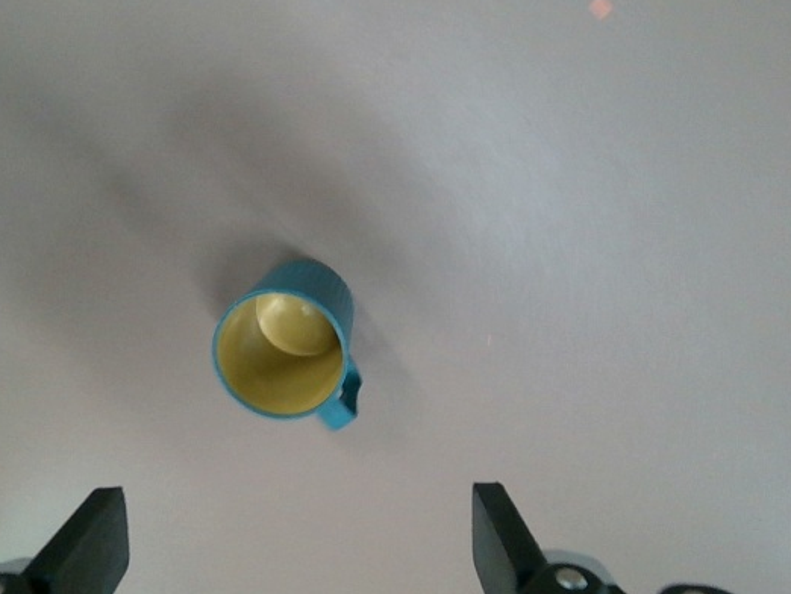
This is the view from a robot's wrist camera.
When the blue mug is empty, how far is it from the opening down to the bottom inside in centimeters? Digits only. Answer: 8.5
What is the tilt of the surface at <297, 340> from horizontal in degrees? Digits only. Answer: 4
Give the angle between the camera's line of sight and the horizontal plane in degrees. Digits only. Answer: 75
